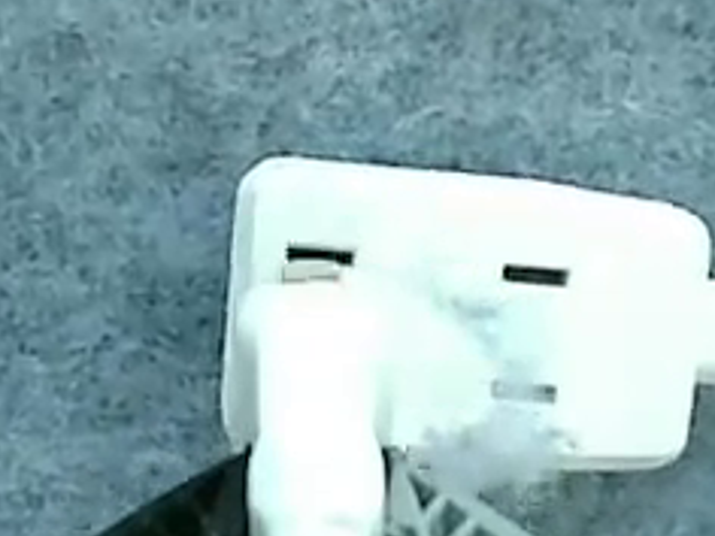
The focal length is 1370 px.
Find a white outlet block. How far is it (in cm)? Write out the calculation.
Location: (565, 310)
Opposite edges: (485, 425), (503, 180)
Span in the image = √((503 − 485)² + (425 − 180)²) = 246 px
Actual span ≈ 2.5 cm
Depth = focal length × actual span / span in the image = 1370 × 2.5 / 246 = 13.9 cm
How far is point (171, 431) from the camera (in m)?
0.156
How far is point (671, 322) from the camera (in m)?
0.142
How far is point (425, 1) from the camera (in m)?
0.157
